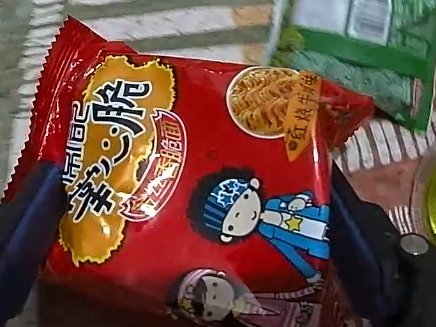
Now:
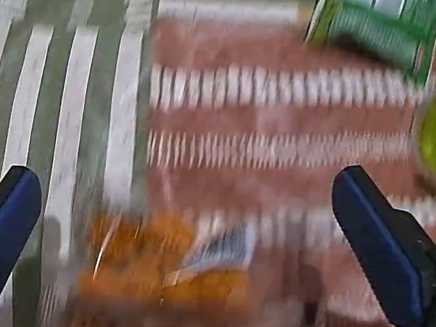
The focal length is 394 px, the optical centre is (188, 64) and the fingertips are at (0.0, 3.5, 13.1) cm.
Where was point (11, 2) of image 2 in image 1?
out of view
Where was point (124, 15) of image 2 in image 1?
[19, 86]
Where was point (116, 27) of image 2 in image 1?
[10, 104]
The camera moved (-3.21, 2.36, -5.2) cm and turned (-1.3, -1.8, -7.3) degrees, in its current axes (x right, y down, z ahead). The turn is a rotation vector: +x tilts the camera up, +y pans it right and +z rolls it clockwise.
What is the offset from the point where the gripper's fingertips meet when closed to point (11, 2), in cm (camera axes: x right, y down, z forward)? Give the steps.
Same point in image 1: out of view, so can't triangulate
Estimated depth: about 19.6 cm
Right of the camera: about -9.6 cm
Down from the camera: about -3.4 cm
Offset = (right, down, depth) - fingertips = (-9.6, -3.4, 19.6) - (0.0, 3.5, 13.1) = (-9.6, -6.9, 6.5) cm
Is that point where the fingertips would close? no
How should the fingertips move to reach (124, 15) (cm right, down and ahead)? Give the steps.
Same point in image 1: (19, 86)
Lens distortion: too large to triangulate
Estimated depth: about 20.7 cm
Right of the camera = (x - centre x) * depth / focal length = (124 - 188) * 20.7 / 394 = -3.4 cm
Down from the camera = (y - centre y) * depth / focal length = (15 - 64) * 20.7 / 394 = -2.6 cm
Offset = (right, down, depth) - fingertips = (-3.4, -2.6, 20.7) - (0.0, 3.5, 13.1) = (-3.4, -6.1, 7.6) cm
Is that point where the fingertips would close? no
